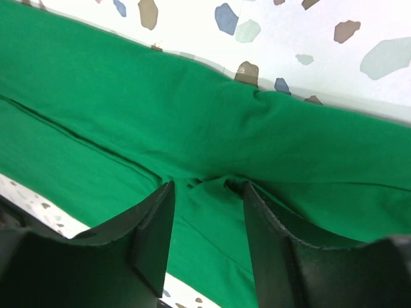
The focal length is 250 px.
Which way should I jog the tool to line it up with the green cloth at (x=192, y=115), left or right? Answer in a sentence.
The side of the gripper that the green cloth at (x=192, y=115) is on is the left.
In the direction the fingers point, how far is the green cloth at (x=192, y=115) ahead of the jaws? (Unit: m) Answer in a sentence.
Ignoring sideways offset, the green cloth at (x=192, y=115) is ahead of the fingertips along the approach axis by 0.044m.
